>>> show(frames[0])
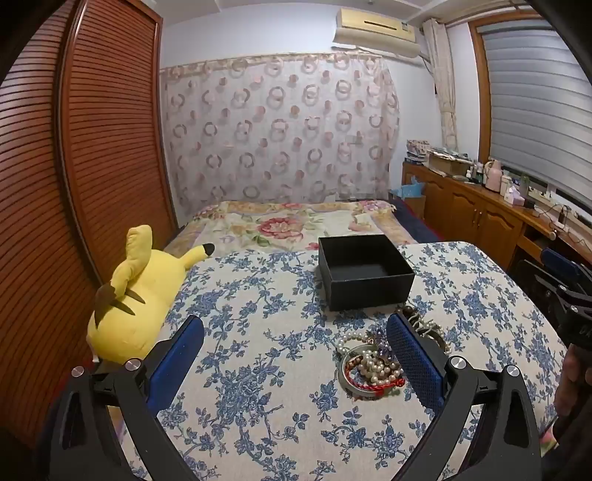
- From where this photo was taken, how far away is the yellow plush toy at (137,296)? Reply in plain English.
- Around 0.48 meters.
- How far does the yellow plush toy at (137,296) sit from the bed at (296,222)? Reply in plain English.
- roughly 0.97 meters
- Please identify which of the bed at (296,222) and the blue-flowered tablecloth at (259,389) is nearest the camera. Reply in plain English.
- The blue-flowered tablecloth is closest.
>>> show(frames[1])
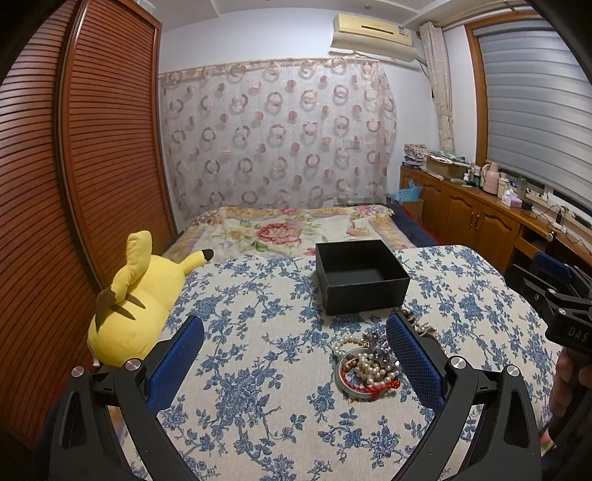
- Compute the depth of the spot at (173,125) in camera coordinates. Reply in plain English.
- 1.73 meters from the camera.
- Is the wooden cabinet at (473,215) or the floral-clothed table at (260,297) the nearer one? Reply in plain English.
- Should be the floral-clothed table.
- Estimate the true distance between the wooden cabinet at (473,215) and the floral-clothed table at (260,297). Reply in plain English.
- It comes to 1.60 meters.
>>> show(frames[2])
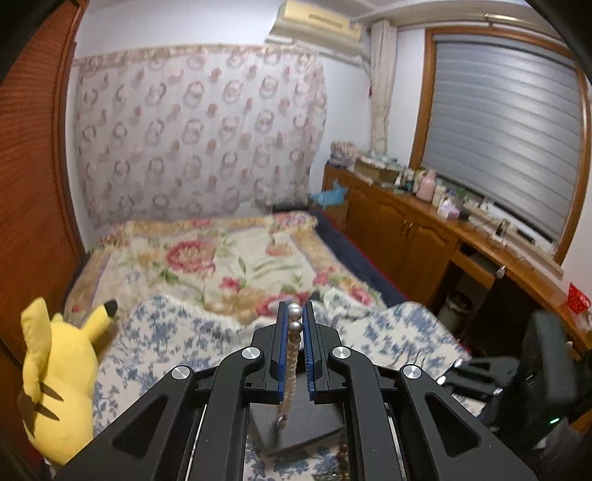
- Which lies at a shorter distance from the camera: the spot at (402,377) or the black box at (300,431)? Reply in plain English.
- The nearer one is the spot at (402,377).
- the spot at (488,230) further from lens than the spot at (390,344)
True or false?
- true
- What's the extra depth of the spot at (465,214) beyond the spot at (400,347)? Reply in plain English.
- Roughly 0.94 meters farther from the camera.
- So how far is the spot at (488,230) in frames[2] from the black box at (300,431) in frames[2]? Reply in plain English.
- Around 1.66 meters, point to point.
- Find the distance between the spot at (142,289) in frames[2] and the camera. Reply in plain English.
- Estimated at 0.75 meters.
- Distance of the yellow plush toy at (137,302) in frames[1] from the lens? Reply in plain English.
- Somewhere near 0.48 meters.
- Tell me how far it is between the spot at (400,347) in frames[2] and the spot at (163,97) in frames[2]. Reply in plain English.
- That's roughly 2.08 meters.
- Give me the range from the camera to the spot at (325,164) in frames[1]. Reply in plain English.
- Estimated at 2.09 meters.
